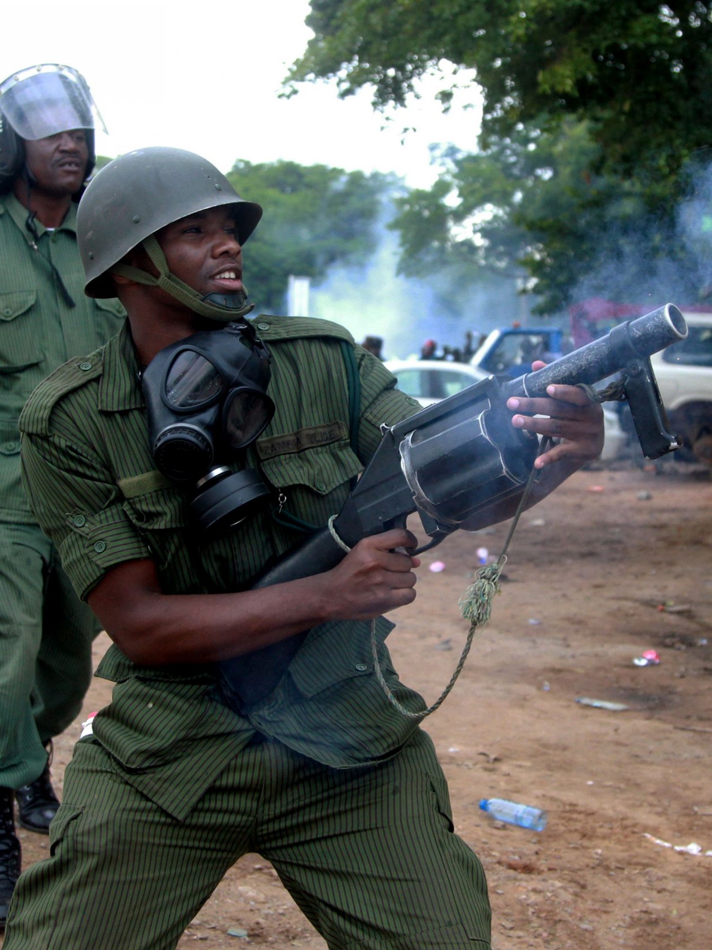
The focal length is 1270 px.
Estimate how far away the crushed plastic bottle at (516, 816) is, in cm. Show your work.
Edge pixels: (479, 804), (546, 821)
Physical size ≈ 21.3 cm
Apparent size = √((546 - 479)² + (821 - 804)²) = 69 px
Distance from the camera = focal length × physical size / apparent size = 1270 × 21.3 / 69 = 392.0 cm
